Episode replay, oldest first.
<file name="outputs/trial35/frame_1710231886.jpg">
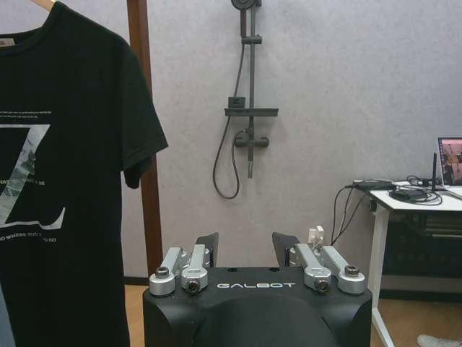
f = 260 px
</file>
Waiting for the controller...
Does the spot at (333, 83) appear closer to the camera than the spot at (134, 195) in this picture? Yes
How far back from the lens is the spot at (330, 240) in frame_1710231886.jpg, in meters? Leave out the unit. 1.58
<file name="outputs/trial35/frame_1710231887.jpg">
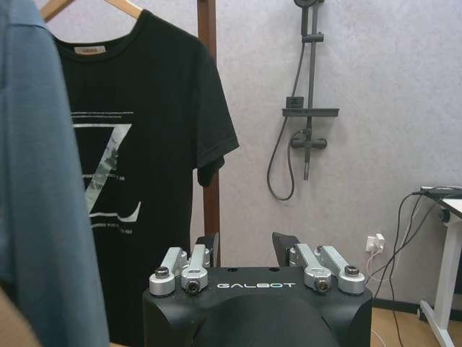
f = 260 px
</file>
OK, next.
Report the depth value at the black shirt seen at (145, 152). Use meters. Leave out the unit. 0.49
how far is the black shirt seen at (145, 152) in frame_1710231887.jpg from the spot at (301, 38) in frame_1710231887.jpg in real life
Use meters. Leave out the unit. 1.22
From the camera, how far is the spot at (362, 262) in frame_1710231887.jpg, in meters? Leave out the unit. 1.51
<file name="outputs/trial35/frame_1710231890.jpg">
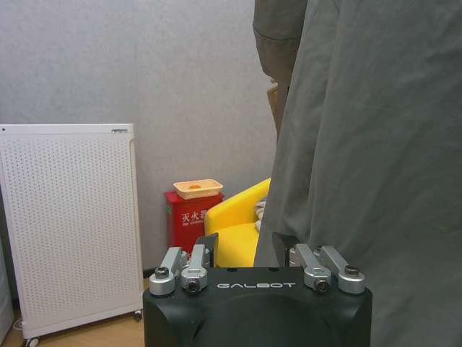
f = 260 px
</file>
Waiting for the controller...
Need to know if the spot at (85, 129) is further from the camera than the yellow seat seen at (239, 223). No
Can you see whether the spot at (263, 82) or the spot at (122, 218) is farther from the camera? spot at (263, 82)
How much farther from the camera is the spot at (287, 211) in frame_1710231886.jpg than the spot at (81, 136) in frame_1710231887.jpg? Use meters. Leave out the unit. 1.08
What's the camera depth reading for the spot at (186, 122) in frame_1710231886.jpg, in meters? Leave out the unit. 1.53
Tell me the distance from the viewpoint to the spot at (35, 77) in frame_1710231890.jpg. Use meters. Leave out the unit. 1.39
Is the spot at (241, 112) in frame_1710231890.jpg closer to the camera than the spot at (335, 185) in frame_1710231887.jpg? No
